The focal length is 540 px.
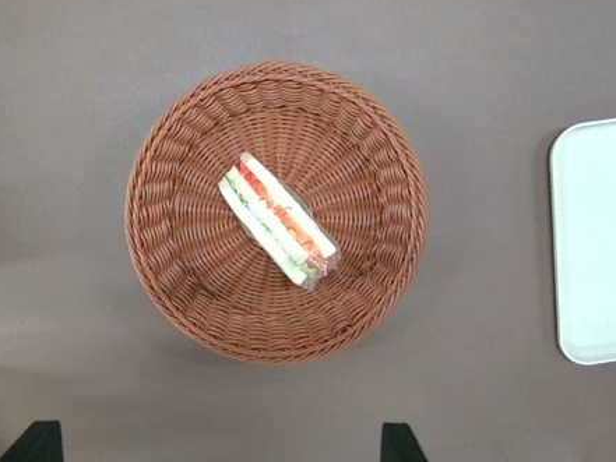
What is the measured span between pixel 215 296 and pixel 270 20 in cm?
29.0

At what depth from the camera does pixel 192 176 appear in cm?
55.5

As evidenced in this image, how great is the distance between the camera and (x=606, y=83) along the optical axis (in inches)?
23.30

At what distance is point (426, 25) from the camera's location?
569 mm

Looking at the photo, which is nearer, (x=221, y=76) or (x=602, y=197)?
(x=221, y=76)

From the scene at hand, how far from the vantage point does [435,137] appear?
1.916 feet

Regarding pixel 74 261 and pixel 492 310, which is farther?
pixel 492 310

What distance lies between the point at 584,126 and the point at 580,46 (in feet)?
0.264

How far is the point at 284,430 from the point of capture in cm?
61.4

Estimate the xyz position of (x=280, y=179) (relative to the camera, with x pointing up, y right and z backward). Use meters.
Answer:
(0.052, -0.029, -0.554)

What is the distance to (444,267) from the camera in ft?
1.981

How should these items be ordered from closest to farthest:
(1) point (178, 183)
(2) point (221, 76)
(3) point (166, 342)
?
1. (2) point (221, 76)
2. (1) point (178, 183)
3. (3) point (166, 342)

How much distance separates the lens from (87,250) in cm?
56.9

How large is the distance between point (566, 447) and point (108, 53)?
674mm

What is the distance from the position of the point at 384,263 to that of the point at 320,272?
0.118 metres

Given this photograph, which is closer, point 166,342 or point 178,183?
point 178,183

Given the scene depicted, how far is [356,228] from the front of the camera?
0.577 m

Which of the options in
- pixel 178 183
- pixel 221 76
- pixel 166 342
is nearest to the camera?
pixel 221 76

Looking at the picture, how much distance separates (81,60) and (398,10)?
326 millimetres

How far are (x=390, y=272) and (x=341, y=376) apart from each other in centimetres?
14.2

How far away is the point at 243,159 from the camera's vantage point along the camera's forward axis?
0.531 meters

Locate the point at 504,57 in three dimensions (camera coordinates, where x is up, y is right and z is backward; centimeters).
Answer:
(17.7, 20.0, -57.9)

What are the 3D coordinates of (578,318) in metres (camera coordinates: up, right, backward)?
(-0.099, 0.300, -0.621)
